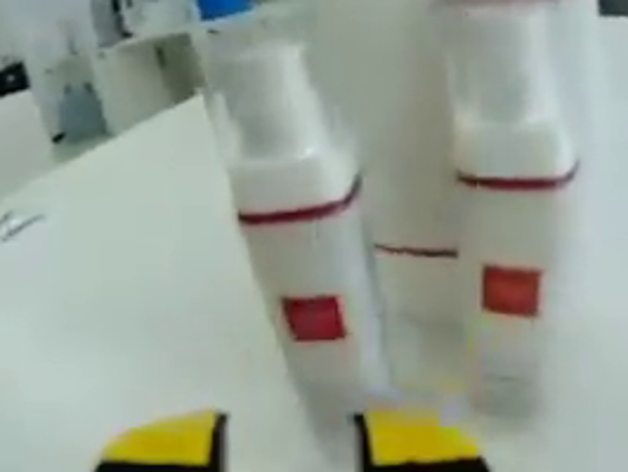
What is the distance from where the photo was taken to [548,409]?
13.5cm

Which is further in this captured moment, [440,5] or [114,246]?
[114,246]

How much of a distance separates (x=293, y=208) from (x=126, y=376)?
0.128 meters

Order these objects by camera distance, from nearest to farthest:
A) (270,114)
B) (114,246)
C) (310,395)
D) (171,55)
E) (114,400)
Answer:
(270,114) < (310,395) < (114,400) < (114,246) < (171,55)

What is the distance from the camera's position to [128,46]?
3245 mm

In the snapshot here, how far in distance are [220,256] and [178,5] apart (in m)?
3.213

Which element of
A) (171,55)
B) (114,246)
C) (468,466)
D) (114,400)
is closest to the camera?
(468,466)

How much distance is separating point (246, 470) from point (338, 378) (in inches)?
1.73

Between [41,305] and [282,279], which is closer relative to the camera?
[282,279]

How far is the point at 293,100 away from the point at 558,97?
57 mm

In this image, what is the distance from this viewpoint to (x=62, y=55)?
3.696 meters

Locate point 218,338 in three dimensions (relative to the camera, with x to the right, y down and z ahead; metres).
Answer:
(-0.040, 0.044, 0.203)

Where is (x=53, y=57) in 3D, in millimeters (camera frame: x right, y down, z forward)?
(-2295, -1539, 3709)

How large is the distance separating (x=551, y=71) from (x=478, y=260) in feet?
0.153

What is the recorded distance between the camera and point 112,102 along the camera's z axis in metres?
3.320

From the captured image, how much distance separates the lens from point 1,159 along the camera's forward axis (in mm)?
1610

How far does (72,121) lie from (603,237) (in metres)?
4.259

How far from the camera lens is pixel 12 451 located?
0.157 metres

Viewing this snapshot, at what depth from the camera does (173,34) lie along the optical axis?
2.806 m

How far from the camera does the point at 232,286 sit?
0.778ft

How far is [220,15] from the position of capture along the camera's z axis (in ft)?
8.981

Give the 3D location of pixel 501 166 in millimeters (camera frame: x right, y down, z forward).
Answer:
(40, -14, 99)

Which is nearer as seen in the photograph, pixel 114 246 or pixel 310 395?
pixel 310 395
